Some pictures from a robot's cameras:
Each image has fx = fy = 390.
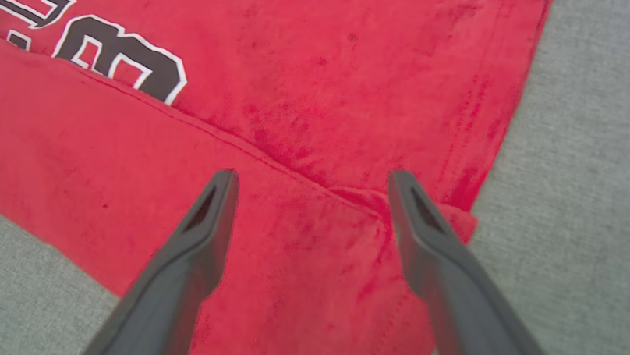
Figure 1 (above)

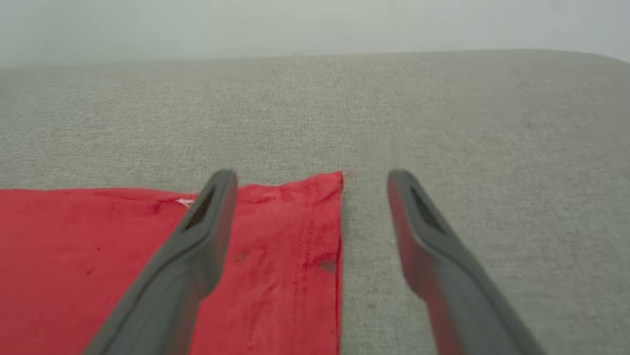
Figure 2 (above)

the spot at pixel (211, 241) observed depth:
82 millimeters
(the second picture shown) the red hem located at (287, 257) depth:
180 millimeters
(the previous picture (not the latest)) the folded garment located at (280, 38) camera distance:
181 millimeters
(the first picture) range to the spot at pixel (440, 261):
78 millimeters
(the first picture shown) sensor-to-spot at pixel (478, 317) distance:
68 millimeters
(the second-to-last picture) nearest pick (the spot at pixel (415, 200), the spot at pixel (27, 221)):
the spot at pixel (415, 200)
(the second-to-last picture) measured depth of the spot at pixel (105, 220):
164 millimeters
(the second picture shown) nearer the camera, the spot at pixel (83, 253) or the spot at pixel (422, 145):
the spot at pixel (83, 253)
